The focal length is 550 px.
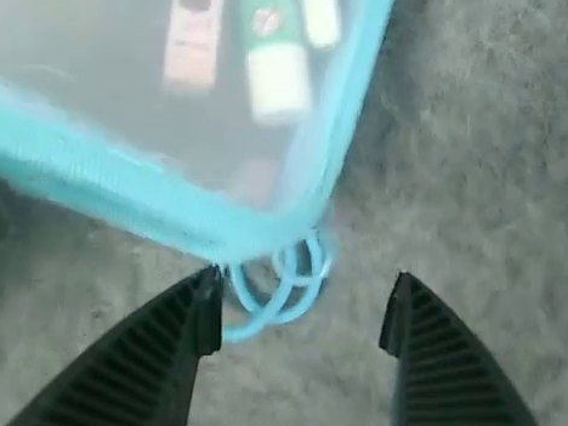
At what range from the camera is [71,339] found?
25.7cm

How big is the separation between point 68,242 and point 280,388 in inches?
4.82

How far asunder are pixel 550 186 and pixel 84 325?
0.226 meters

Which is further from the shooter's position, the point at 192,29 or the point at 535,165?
the point at 535,165

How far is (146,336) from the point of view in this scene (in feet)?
0.343

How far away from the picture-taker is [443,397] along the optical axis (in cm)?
9.2

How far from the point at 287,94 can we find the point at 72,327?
0.150 meters

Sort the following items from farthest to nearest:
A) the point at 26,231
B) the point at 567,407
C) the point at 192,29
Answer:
the point at 567,407, the point at 26,231, the point at 192,29

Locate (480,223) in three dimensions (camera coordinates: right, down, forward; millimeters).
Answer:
(91, 5, 258)

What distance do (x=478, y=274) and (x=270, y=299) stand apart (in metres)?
0.100

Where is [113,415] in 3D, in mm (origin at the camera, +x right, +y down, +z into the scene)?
(-27, 32, 86)

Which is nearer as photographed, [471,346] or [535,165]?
[471,346]

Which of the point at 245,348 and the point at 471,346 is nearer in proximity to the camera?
the point at 471,346

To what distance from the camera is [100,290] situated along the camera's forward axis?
0.252 meters

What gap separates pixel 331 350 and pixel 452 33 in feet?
0.509

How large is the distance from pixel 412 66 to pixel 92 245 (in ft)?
0.537

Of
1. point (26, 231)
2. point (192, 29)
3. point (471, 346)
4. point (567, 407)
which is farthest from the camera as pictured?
point (567, 407)

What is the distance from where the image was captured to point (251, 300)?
0.257 meters

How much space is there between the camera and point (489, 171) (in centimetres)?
25.3

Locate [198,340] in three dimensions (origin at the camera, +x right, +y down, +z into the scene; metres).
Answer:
(-0.018, 0.027, 0.116)

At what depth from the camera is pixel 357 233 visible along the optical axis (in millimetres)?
255

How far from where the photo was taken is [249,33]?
0.199 m

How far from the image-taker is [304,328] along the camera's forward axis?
26.3cm
